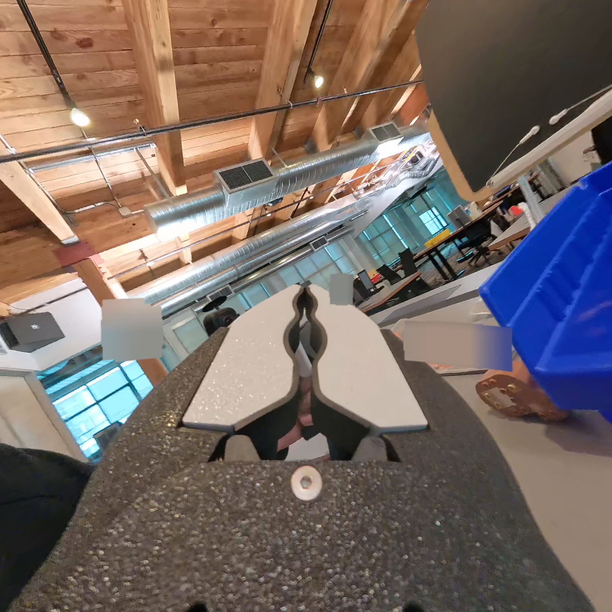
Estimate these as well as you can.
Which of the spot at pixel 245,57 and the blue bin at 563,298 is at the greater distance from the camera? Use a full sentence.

Of the spot at pixel 245,57 and the blue bin at 563,298, the more distant from the viewpoint is the spot at pixel 245,57.

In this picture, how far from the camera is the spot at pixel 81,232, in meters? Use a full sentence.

The spot at pixel 81,232 is at a depth of 2.890 meters.

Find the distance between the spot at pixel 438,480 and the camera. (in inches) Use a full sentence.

The camera sees the spot at pixel 438,480 at a depth of 2.0 inches.

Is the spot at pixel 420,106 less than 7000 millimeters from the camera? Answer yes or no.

yes

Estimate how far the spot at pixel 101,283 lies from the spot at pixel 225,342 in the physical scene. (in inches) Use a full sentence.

The 3D distance between the spot at pixel 225,342 and the spot at pixel 101,283 comes to 139.0 inches.

